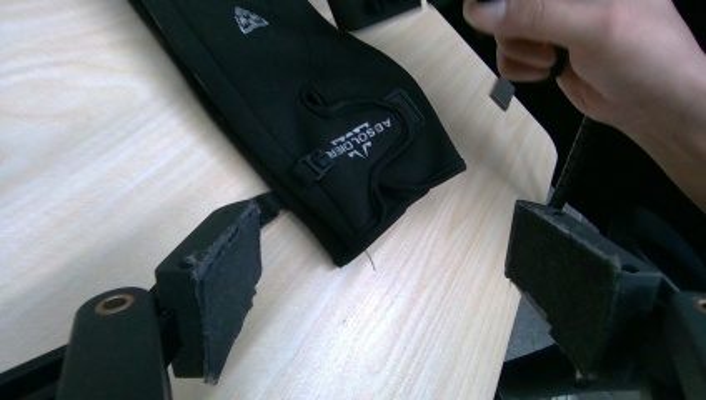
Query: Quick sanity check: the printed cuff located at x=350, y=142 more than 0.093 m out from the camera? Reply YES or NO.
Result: YES
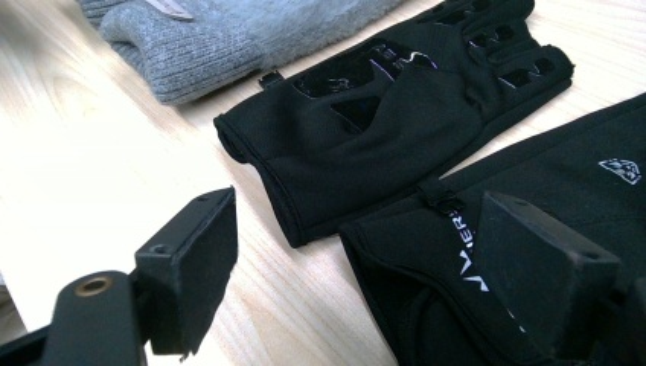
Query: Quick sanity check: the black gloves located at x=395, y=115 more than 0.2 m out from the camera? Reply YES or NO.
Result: NO
